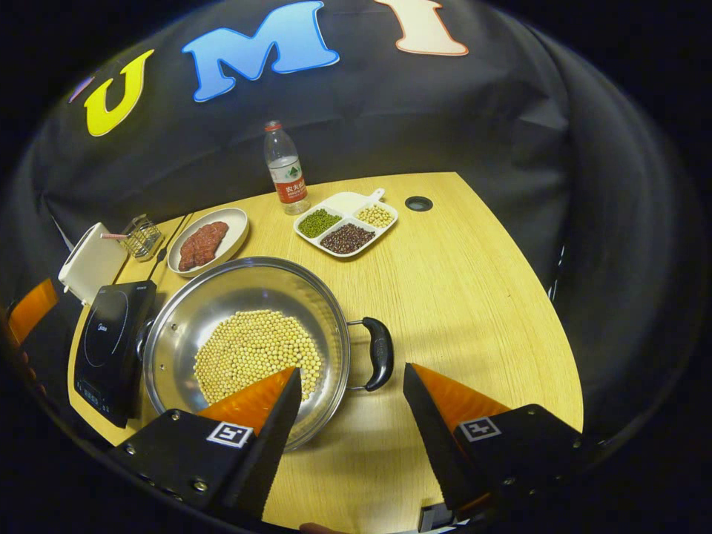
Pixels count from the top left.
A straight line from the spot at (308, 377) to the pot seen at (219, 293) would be 18.5 centimeters long.
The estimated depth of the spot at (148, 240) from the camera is 45.4 centimeters.
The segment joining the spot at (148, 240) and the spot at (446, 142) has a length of 81.4 centimeters.
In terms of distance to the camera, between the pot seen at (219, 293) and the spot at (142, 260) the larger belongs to the spot at (142, 260).
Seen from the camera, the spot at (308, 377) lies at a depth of 24.7 centimeters.
